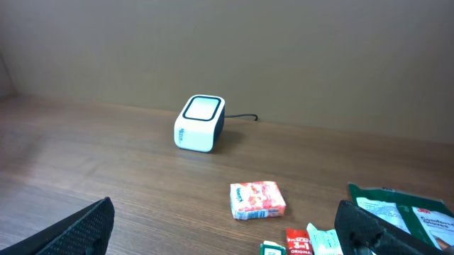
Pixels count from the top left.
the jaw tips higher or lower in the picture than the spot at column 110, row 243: Higher.
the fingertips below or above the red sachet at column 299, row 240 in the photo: Above.
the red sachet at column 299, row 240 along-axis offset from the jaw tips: 13.3 cm.
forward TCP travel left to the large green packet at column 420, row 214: 17.1 cm.
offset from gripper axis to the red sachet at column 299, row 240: Right 9.3 cm / down 18.0 cm.
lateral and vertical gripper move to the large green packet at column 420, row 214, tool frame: Right 27.4 cm / down 17.5 cm.
